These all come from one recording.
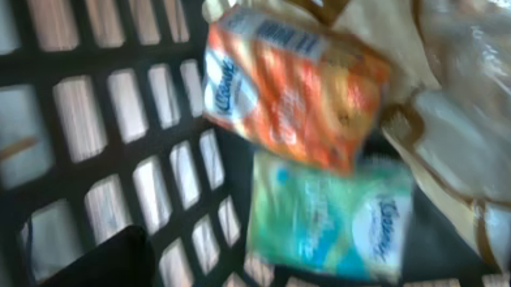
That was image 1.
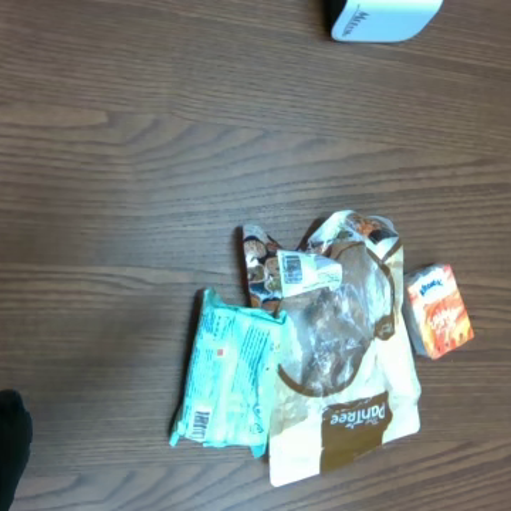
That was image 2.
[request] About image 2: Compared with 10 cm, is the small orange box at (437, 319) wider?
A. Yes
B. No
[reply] B.
